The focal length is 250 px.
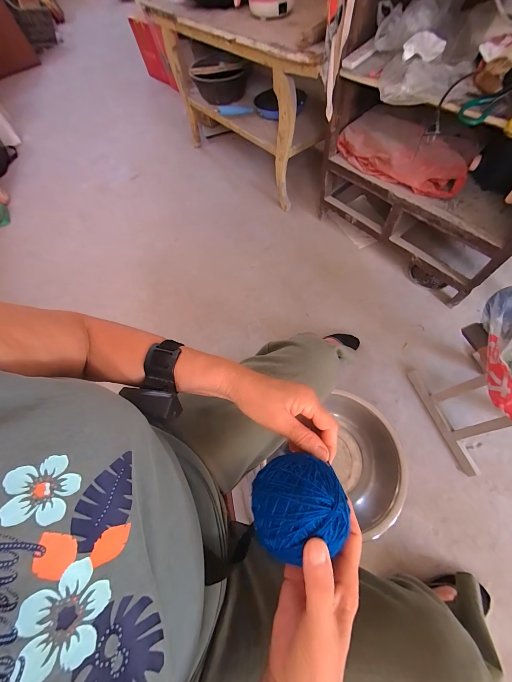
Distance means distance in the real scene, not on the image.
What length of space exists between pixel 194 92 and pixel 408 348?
5.356 ft

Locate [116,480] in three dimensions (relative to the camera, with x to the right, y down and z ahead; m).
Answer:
(-0.104, 0.105, 0.187)

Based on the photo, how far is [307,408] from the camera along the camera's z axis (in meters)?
0.26

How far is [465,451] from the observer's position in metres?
0.69

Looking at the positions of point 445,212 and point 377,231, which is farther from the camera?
point 377,231

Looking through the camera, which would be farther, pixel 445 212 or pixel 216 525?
pixel 445 212

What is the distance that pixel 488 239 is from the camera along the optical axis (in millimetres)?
677

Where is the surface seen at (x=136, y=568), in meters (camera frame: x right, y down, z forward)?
(-0.082, 0.156, 0.171)

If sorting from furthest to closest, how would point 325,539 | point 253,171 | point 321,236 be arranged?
point 253,171, point 321,236, point 325,539

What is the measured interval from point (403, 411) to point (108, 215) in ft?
5.48

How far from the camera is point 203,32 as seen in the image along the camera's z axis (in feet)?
3.14

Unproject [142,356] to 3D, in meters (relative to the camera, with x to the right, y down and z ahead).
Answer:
(-0.134, 0.018, 0.296)

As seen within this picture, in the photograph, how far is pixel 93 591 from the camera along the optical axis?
0.15m

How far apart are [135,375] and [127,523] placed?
0.16 metres

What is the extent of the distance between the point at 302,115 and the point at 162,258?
87.4 cm

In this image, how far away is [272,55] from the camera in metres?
0.75

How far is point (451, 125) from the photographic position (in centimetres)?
71.5

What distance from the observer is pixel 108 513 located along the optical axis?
0.570 feet

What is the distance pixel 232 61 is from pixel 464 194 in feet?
3.51

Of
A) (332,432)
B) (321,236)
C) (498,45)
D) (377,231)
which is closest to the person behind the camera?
(332,432)

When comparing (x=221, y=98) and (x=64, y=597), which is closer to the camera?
(x=64, y=597)

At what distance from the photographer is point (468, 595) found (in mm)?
340

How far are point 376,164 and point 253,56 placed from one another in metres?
0.54
